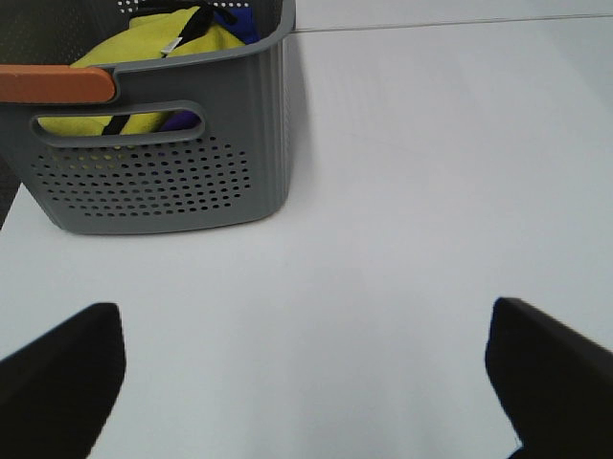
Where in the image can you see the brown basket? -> can't see any brown basket
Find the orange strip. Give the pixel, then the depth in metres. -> (x=53, y=85), 0.283 m
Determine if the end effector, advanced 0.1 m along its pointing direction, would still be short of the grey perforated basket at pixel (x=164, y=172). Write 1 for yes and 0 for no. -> 1
